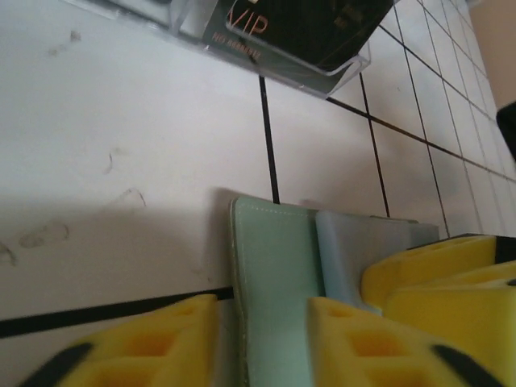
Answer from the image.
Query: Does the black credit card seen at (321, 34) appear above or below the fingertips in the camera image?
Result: above
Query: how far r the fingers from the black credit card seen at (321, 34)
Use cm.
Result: 12.6 cm
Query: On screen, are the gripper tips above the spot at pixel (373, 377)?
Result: yes
